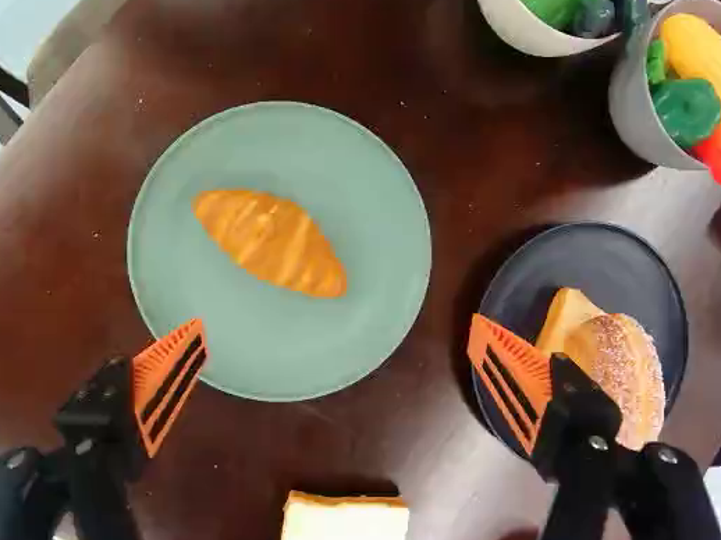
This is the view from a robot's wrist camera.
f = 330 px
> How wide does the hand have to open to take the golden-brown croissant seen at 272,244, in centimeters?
6.7 cm
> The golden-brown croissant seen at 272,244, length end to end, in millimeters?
133 mm
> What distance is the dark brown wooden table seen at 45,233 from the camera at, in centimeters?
27.4 cm
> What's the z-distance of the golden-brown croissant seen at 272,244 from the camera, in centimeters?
25.7 cm
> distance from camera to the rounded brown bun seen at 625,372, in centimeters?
27.2 cm
